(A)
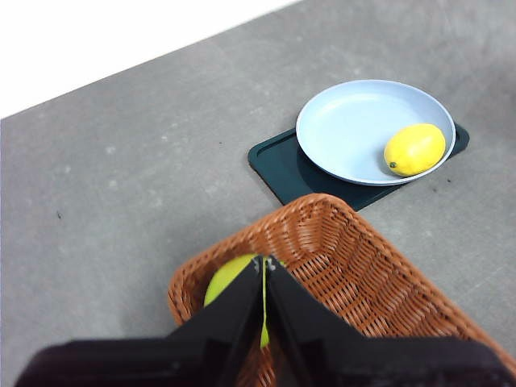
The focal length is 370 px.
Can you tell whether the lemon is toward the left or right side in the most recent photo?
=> right
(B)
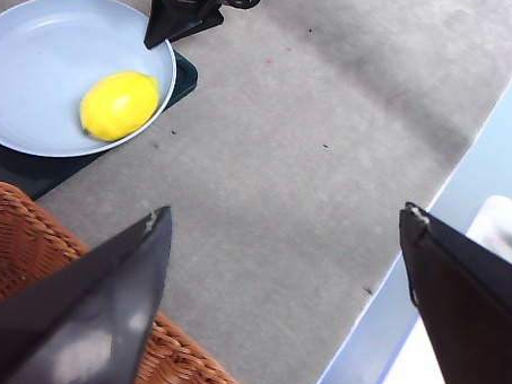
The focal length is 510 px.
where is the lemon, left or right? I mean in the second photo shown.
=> left
